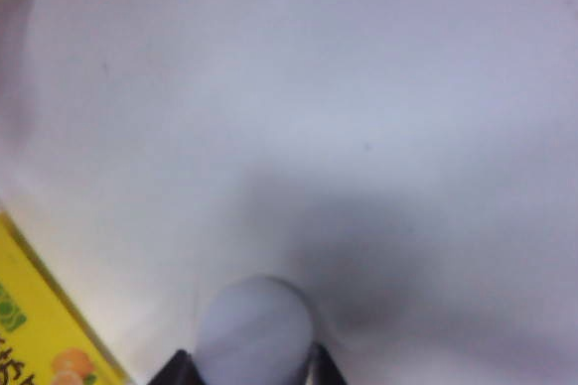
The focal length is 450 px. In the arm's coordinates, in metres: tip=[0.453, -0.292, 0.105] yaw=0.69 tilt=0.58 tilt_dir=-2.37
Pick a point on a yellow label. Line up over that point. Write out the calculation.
Yellow label: pixel (21, 337)
Where the gripper would land: (253, 360)
Gap right in the picture ≈ -0.087 m
Gap up in the picture ≈ -0.041 m (measured parallel to the ground, though from here the point appears above the landing spot)
Picture right, in the arm's axes = (cos(yaw), sin(yaw)) = (cos(0.69), sin(0.69)) = (0.771, 0.637)
Picture up, in the arm's axes = (-sin(yaw), cos(yaw)) = (-0.637, 0.771)
Move = gap right × picture right + gap up × picture up = -0.087 × (0.771, 0.637) + (-0.041) × (-0.637, 0.771) = (-0.041, -0.087) m
Target = tip + move = (0.453, -0.292) + (-0.041, -0.087) = (0.412, -0.379) m
Length of the move = √((-0.041)² + (-0.087)²) = 0.096 m
Lined up to begin with (within 0.02 m)? 0.096 ≥ 0.02, so no
